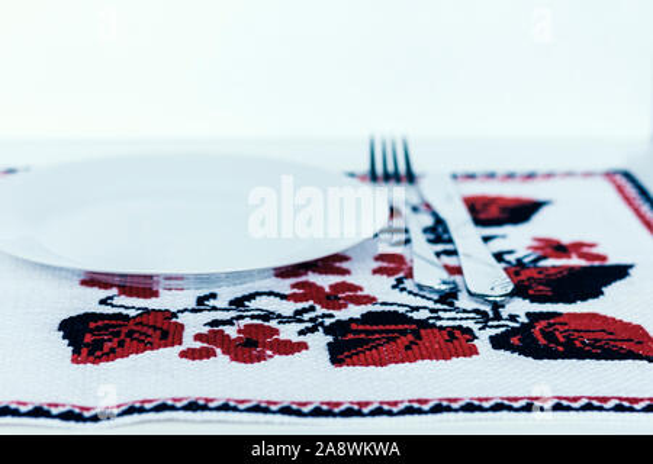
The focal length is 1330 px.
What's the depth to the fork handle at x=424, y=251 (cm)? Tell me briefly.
The fork handle at x=424, y=251 has a depth from the camera of 73.5 centimeters.
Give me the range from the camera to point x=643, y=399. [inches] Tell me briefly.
The camera sees point x=643, y=399 at a depth of 23.9 inches.
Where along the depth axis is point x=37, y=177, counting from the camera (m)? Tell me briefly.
The z-distance from the camera to point x=37, y=177 is 0.778 meters.
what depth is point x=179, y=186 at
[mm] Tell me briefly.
Relative to the camera, point x=179, y=186 sits at a depth of 809 millimeters.
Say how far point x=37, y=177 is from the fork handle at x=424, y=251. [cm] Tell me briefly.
The Euclidean distance from point x=37, y=177 to the fork handle at x=424, y=251 measures 23.1 centimeters.
